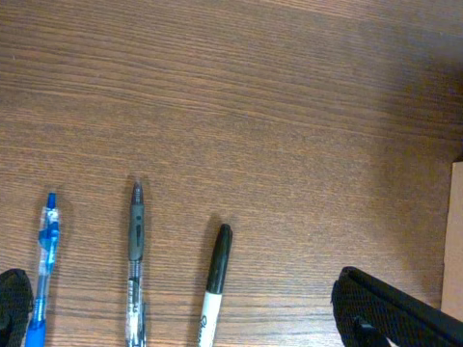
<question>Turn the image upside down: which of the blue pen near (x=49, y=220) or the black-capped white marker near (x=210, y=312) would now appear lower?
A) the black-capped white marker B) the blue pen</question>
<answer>B</answer>
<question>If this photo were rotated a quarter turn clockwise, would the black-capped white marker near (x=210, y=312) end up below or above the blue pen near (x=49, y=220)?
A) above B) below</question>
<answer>B</answer>
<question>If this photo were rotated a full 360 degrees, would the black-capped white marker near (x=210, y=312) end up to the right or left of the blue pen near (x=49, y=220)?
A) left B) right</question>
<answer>B</answer>
